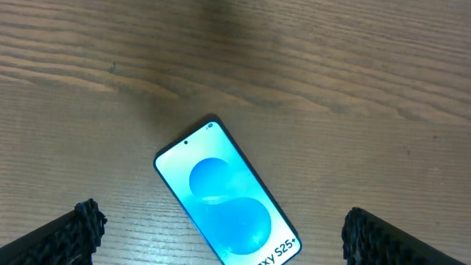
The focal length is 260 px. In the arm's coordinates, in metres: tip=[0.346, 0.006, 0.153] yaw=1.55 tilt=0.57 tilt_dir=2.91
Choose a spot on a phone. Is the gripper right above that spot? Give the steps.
Phone: pixel (207, 172)
Going straight down, the gripper lands at: (199, 182)
Error right in the picture ≈ 0.007 m
Error up in the picture ≈ 0.010 m
Picture right, in the arm's axes = (cos(yaw), sin(yaw)) = (cos(1.55), sin(1.55)) = (0.021, 1.000)
Picture up, in the arm's axes = (-sin(yaw), cos(yaw)) = (-1.000, 0.021)
Move = error right × picture right + error up × picture up = 0.007 × (0.021, 1.000) + 0.010 × (-1.000, 0.021) = (-0.010, 0.007) m
Target = tip + move = (0.346, 0.006) + (-0.010, 0.007) = (0.336, 0.013) m
Distance to move = √((-0.010)² + 0.007²) = 0.012 m
Lined up (within 0.02 m)? 0.012 < 0.02, so yes
